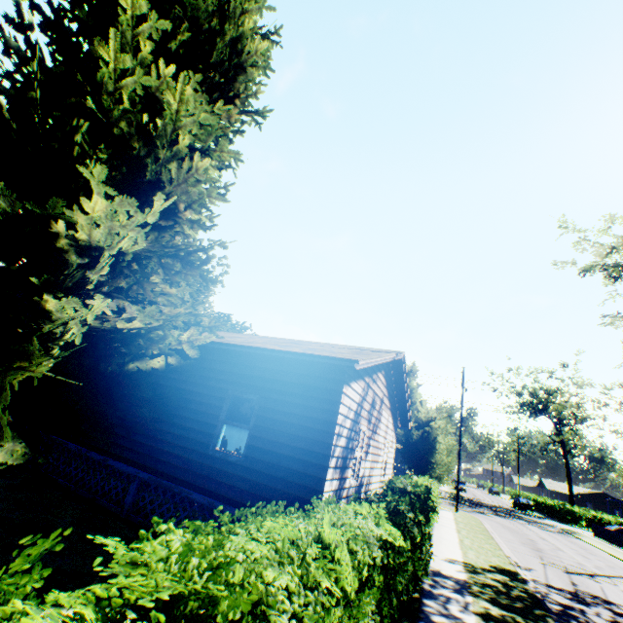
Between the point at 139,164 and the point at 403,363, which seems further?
the point at 403,363

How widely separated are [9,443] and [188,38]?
35.8 ft

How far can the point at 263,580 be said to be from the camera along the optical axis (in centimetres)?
227

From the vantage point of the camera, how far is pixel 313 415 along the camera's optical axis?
23.9ft

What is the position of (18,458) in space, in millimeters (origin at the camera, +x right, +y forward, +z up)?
(-4630, 4914, -2327)

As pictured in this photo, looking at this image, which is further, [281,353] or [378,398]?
[378,398]

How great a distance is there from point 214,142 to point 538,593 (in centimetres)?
1905

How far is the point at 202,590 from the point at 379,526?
3.21m

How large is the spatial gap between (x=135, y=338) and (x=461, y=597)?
33.5 ft

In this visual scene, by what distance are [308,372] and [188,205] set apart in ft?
18.3

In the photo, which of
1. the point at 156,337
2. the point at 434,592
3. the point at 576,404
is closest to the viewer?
the point at 156,337

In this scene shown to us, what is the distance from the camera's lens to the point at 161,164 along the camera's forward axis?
771 centimetres

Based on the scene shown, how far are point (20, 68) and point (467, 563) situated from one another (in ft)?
62.2

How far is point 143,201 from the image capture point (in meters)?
8.40

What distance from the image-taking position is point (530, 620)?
756 centimetres

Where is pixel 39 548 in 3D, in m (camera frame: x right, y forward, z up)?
(-1.54, 1.76, -1.34)

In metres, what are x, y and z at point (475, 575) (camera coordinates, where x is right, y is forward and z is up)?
(5.24, 9.95, -8.44)

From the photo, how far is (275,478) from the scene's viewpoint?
696 cm

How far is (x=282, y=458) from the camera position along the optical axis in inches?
280

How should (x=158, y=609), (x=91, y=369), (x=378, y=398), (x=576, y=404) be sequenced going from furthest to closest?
(x=576, y=404), (x=378, y=398), (x=91, y=369), (x=158, y=609)

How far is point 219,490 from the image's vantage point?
7.30 m

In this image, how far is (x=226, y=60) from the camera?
986 centimetres

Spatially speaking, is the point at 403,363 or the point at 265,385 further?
the point at 403,363
